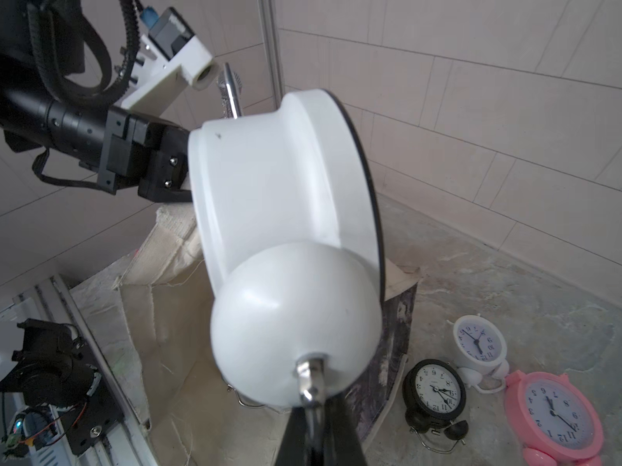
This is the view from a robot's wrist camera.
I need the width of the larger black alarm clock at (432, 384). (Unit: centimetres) 8.9
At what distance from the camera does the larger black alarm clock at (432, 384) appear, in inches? 16.3
